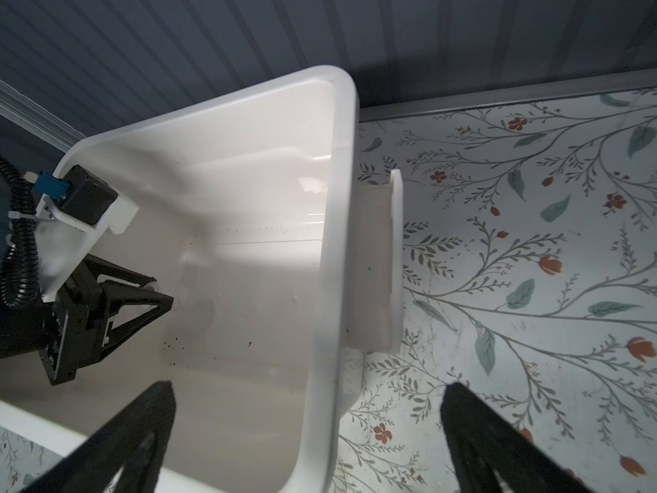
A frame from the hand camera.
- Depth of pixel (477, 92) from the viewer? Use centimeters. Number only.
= 35.3
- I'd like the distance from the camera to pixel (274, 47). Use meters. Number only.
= 0.348
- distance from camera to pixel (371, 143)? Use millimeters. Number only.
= 359
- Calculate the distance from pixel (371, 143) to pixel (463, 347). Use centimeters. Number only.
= 24.0
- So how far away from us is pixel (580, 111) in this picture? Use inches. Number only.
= 11.4
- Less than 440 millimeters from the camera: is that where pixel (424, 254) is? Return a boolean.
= true
